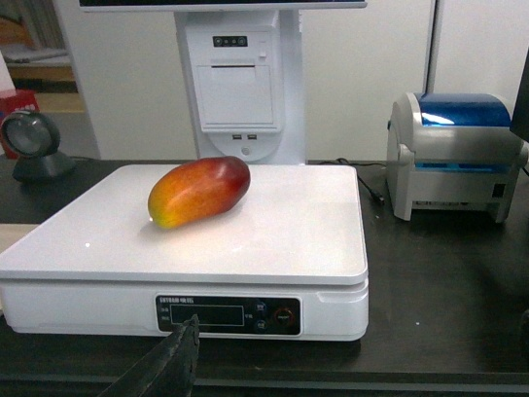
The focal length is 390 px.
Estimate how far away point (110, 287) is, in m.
0.35
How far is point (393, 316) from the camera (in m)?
0.42
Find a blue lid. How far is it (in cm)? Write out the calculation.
Location: (454, 114)
Edge pixels: (420, 109), (506, 109)
Apparent span = 506 - 420 = 86 px
Real span ≈ 12.0 cm
Depth = focal length × real span / apparent span = 390 × 12.0 / 86 = 54.4 cm
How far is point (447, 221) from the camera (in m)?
0.61
